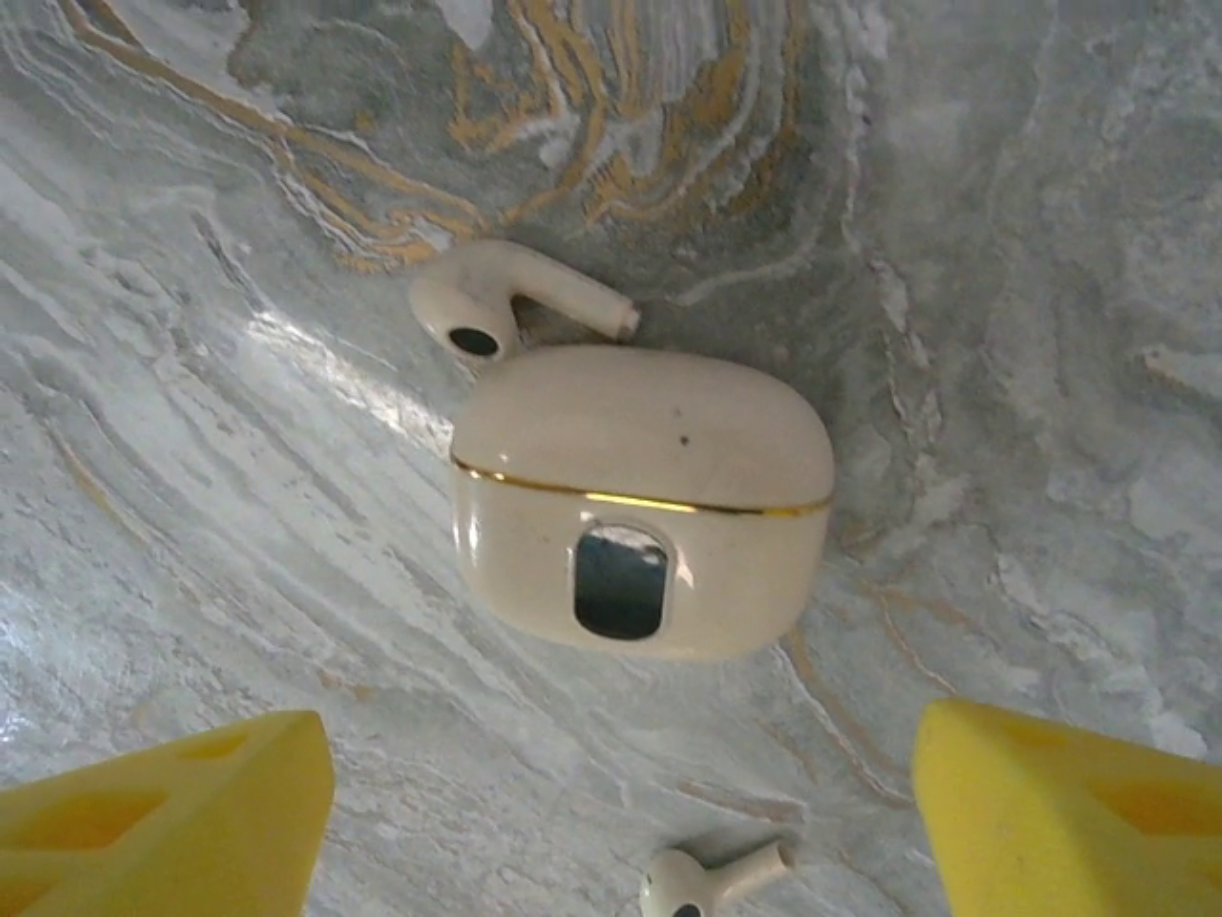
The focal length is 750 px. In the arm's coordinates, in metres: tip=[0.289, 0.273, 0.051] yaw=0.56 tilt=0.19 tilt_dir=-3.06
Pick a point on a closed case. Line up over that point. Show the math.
Closed case: pixel (640, 459)
Spot straight below the gripper: (638, 668)
Gap right in the picture: about 0.002 m
Gap up in the picture: about 0.033 m
Picture right, in the arm's axes = (cos(yaw), sin(yaw)) = (cos(0.56), sin(0.56)) = (0.847, 0.531)
Picture up, in the arm's axes = (-sin(yaw), cos(yaw)) = (-0.531, 0.847)
Move = gap right * picture right + gap up * picture up = 0.002 * (0.847, 0.531) + 0.033 * (-0.531, 0.847) = (-0.016, 0.029) m
Goal = tip + move = (0.289, 0.273) + (-0.016, 0.029) = (0.273, 0.302) m
Distance to move = sqrt((-0.016)^2 + 0.029^2) = 0.033 m
Lined up to begin with (within 0.02 m)? 0.033 >= 0.02, so no
